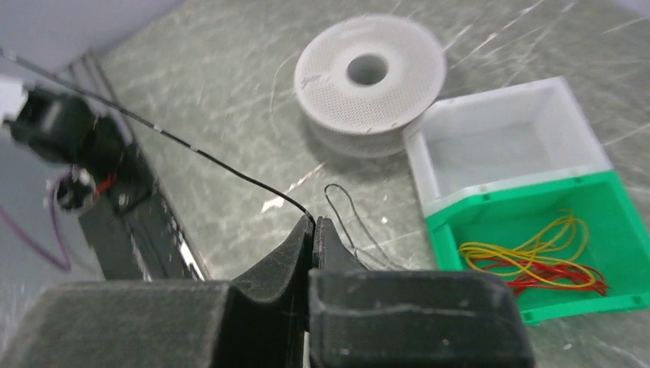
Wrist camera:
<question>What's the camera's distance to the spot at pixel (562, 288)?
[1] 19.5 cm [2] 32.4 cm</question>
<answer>2</answer>
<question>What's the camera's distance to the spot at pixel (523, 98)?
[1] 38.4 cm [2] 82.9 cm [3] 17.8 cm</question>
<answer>1</answer>
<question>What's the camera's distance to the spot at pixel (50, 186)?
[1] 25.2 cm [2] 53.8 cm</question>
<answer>2</answer>
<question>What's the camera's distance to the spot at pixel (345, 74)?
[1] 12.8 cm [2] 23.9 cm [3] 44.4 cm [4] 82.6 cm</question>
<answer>3</answer>
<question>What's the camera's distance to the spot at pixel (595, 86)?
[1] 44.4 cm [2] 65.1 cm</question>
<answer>1</answer>
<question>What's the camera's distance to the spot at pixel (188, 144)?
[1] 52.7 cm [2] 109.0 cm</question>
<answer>1</answer>
